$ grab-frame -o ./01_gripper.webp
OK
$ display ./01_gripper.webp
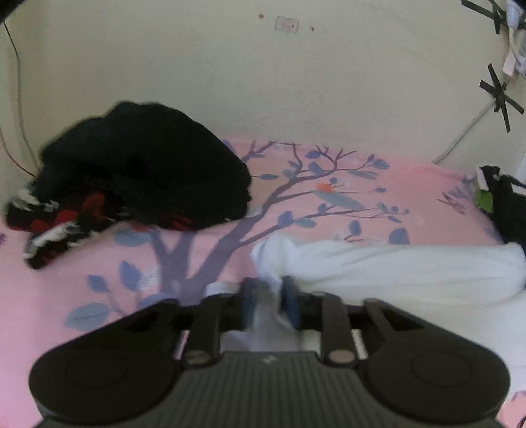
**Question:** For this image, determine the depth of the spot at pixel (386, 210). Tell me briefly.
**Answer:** Somewhere near 0.308 m.

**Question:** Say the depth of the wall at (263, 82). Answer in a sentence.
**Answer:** That's 0.348 m.

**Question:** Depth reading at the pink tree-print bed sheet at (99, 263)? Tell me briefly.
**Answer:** Somewhere near 0.181 m.

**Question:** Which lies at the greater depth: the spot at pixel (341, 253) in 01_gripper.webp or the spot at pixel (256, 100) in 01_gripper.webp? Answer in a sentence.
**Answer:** The spot at pixel (256, 100) in 01_gripper.webp is deeper.

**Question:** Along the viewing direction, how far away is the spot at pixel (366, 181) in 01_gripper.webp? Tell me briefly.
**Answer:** Roughly 0.371 m from the viewpoint.

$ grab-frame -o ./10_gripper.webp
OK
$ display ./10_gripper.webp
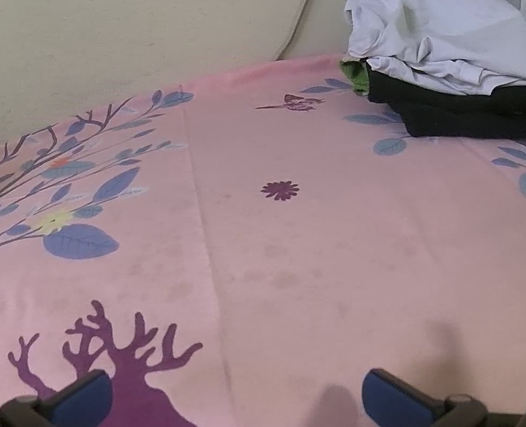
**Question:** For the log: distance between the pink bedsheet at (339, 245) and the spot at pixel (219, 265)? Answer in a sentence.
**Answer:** That's roughly 0.071 m.

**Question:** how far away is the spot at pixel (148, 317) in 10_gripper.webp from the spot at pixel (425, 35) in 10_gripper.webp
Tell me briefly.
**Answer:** Around 0.367 m, point to point.

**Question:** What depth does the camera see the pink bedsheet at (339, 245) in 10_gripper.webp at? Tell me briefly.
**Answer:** Somewhere near 0.232 m.

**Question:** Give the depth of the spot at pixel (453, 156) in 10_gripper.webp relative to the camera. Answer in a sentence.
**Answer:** The spot at pixel (453, 156) in 10_gripper.webp sits about 0.315 m away.

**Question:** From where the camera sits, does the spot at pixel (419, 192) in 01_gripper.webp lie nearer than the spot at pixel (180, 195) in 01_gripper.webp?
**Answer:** No.

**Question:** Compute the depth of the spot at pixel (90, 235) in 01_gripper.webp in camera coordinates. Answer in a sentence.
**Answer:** I'd say 0.201 m.

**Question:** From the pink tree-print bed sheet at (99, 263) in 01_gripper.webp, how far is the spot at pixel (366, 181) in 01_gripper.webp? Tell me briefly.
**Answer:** About 0.379 m.

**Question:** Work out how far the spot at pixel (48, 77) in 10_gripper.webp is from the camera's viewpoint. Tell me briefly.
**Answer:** Approximately 0.449 m.

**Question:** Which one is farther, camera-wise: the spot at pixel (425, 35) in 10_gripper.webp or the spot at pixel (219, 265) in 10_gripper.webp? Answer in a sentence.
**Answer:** The spot at pixel (425, 35) in 10_gripper.webp is the more distant one.

